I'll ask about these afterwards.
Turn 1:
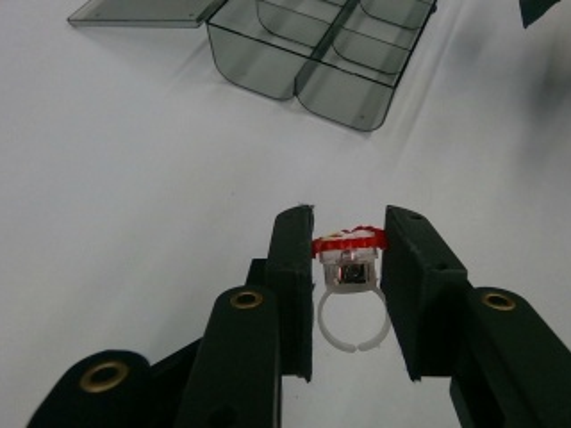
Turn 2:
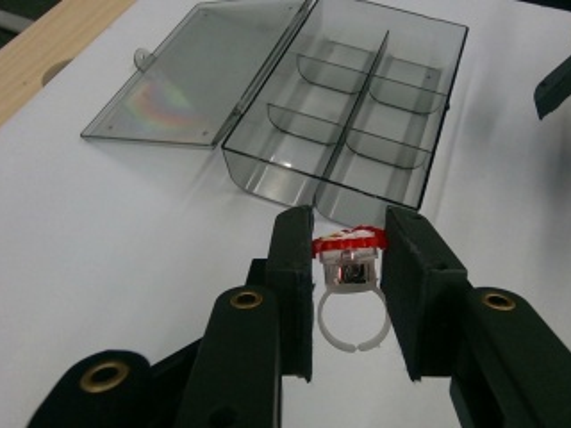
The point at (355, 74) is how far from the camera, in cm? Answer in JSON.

{"value_cm": 29.6}

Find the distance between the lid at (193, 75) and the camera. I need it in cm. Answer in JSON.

{"value_cm": 33.0}

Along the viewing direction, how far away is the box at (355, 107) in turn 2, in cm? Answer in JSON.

{"value_cm": 28.1}

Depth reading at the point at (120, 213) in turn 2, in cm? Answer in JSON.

{"value_cm": 26.8}

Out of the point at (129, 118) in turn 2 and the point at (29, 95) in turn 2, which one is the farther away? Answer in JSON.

{"value": "point at (29, 95) in turn 2"}

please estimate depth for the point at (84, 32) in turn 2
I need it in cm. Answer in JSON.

{"value_cm": 39.6}

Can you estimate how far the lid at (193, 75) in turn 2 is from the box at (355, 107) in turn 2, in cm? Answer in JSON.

{"value_cm": 14.2}

